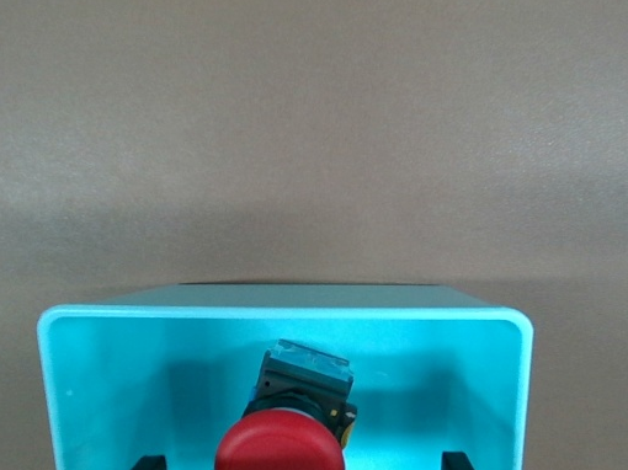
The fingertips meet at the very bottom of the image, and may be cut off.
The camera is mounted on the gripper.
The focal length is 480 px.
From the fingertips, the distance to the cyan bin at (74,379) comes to 3 inches.
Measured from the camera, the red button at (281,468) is 5 inches away.
